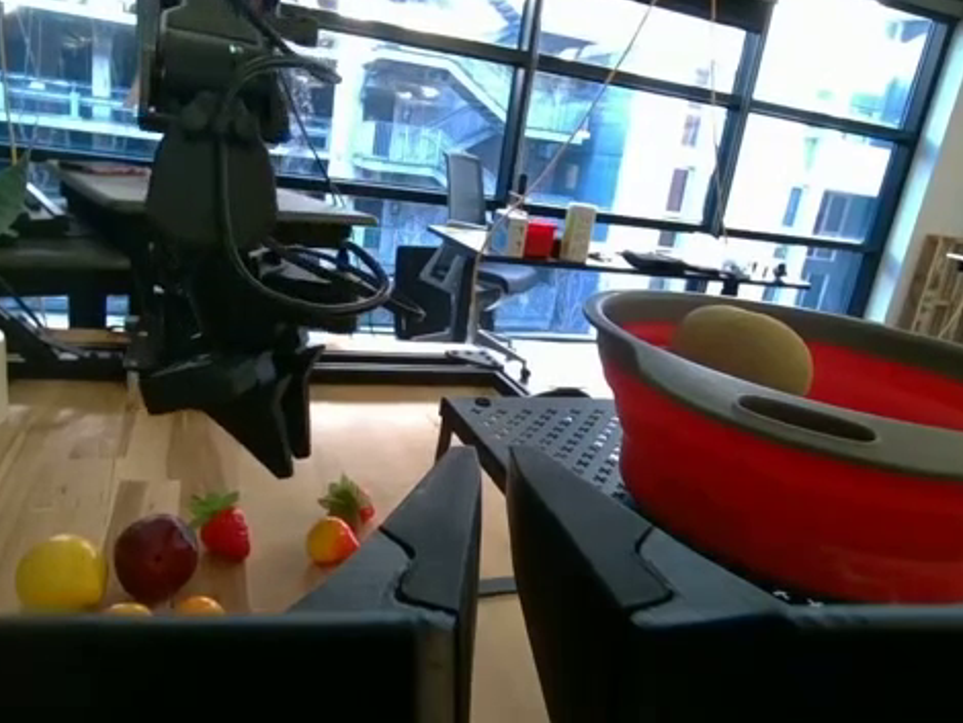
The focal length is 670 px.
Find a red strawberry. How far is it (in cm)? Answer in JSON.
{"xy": [218, 519], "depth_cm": 43.7}
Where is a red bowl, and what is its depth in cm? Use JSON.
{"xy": [865, 488], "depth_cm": 18.8}
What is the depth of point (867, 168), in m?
4.12
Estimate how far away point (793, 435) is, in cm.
18.5
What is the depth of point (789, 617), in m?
0.04
